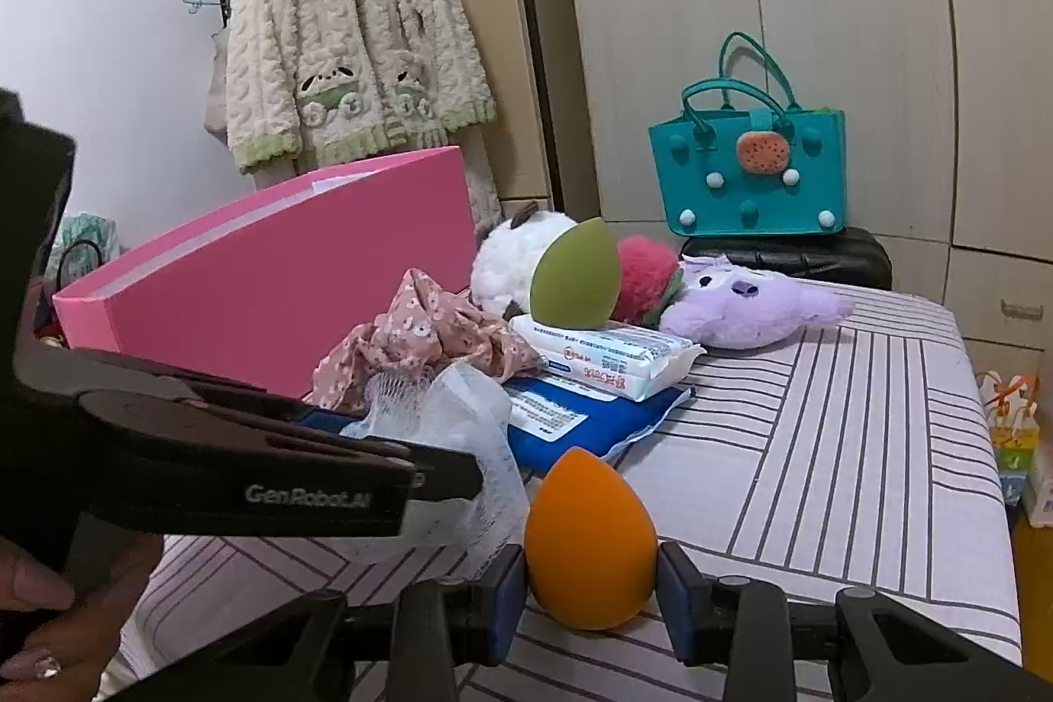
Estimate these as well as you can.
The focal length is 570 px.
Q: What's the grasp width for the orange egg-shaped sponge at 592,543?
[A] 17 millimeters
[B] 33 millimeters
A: B
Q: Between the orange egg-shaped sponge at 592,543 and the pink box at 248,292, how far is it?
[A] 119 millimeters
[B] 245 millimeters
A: B
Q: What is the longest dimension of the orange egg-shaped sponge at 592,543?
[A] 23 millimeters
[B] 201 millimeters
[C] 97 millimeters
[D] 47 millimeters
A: D
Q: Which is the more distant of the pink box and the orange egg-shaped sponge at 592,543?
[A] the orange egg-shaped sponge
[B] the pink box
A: B
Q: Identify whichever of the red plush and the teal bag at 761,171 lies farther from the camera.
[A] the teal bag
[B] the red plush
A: A
